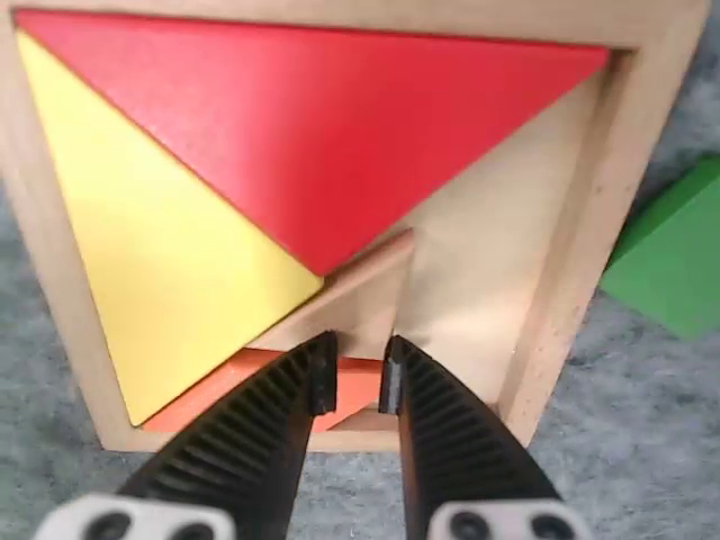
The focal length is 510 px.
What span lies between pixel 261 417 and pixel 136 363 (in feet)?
0.159

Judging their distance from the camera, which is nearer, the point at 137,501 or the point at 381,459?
the point at 137,501

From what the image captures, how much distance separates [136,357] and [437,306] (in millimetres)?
75

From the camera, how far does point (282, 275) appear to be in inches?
4.42

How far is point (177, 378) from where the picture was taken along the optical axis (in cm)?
13.0

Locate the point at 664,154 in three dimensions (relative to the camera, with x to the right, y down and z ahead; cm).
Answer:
(6.5, -2.3, 10.7)

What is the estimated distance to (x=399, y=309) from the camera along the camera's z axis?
0.130 meters

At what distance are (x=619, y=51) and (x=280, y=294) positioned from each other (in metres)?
0.082

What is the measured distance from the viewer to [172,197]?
0.329 feet

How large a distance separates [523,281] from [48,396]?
13.5 cm

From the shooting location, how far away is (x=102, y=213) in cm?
10.2

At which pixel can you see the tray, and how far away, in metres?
[587,259], 0.114 metres

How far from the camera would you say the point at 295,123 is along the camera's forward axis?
0.092 meters

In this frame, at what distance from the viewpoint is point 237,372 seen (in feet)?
0.421

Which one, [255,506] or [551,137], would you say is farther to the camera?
[551,137]

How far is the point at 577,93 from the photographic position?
0.322 feet

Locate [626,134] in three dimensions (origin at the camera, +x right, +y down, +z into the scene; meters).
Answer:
(0.051, -0.025, 0.097)

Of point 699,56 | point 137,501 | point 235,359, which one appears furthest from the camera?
point 235,359
